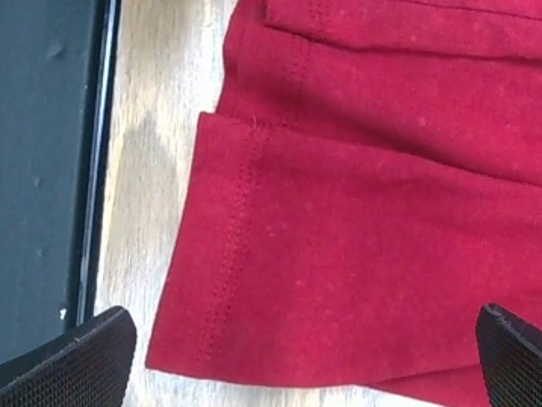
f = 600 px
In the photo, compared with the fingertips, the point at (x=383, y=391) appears lower.
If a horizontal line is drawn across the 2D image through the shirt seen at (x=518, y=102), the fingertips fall below it.
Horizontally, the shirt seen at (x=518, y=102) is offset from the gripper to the right.
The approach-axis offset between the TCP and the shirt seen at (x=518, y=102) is 10.6 cm.
